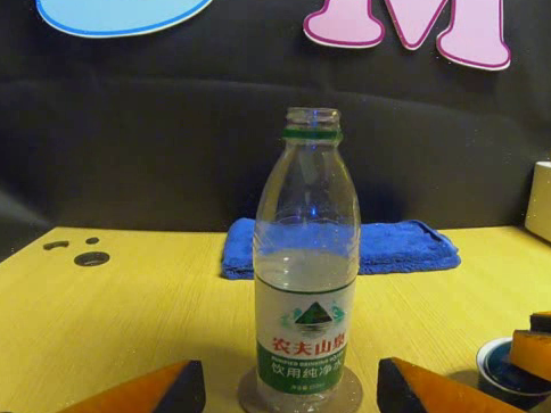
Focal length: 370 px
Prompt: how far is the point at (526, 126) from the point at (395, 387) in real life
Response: 22.9 inches

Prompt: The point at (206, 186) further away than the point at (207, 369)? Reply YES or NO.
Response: YES

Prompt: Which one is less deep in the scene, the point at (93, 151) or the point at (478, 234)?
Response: The point at (93, 151)

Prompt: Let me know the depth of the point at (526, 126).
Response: 19.9 inches

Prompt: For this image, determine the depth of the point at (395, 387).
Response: 5.0 inches

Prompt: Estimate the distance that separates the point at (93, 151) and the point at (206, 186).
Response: 7.0 inches

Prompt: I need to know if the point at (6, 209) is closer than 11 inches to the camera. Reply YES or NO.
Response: NO

